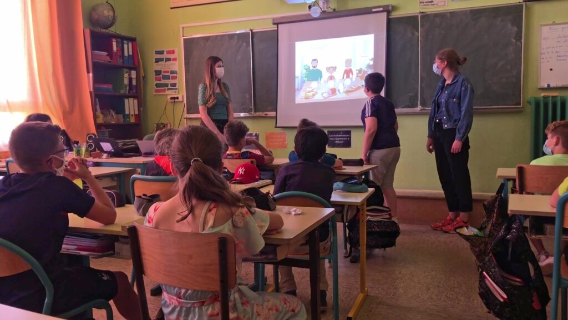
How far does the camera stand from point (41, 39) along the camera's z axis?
4.99 m

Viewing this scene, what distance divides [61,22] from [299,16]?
8.74 ft

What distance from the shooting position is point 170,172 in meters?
2.90

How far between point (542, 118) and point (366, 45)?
1.86 m

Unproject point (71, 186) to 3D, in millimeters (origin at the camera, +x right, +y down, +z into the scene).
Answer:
(-800, 99, 1734)

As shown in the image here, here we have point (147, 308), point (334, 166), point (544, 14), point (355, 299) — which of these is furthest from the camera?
point (544, 14)

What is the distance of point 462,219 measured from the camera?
429 cm

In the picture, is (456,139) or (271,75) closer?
(456,139)

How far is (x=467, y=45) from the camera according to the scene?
452 centimetres

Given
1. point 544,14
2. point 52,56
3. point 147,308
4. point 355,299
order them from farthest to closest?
1. point 52,56
2. point 544,14
3. point 355,299
4. point 147,308

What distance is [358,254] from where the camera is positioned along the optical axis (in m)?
3.55

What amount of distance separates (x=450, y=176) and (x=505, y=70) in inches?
45.0

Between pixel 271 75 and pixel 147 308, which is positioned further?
pixel 271 75

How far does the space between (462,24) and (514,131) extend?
1.16m

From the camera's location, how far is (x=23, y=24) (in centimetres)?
486

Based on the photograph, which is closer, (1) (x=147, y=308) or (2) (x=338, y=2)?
(1) (x=147, y=308)

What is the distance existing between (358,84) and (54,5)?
3461mm

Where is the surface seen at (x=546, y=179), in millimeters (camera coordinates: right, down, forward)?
(1497, 112, 2629)

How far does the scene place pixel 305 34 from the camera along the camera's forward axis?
5.25 meters

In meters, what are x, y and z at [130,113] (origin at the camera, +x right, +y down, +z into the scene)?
(-2.03, -0.62, 6.07)

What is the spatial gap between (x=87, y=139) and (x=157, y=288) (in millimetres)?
2576

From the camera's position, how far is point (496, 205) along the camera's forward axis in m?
2.99

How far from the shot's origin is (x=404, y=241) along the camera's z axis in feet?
13.3
